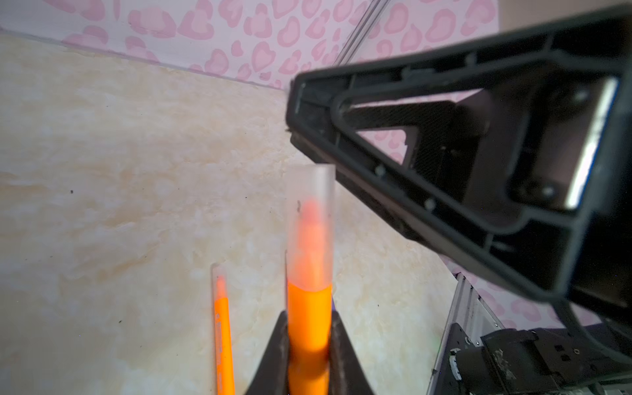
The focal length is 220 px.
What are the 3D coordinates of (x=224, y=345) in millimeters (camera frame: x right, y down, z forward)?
(-86, 144, 230)

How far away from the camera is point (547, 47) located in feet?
0.18

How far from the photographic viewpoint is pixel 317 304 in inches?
2.69

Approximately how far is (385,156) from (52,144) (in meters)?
0.37

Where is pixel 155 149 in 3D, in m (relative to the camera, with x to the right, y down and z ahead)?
(-0.223, -0.066, 0.326)

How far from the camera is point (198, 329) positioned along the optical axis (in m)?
0.24

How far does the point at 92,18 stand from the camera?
14.08 inches

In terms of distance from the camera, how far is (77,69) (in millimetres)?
326

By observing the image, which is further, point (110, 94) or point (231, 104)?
point (231, 104)

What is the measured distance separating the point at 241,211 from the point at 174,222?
0.302ft

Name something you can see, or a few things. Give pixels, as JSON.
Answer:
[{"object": "pale see-through pen cap", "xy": [311, 211]}, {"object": "orange pen", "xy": [310, 305]}]

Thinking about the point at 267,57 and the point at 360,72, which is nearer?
the point at 360,72

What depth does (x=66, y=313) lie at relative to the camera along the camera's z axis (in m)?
0.19

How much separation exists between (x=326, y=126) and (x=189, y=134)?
0.38m

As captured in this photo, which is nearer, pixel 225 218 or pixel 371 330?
pixel 225 218

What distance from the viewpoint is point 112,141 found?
0.971ft

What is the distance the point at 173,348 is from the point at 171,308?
35mm

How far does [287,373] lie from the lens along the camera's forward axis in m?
0.06
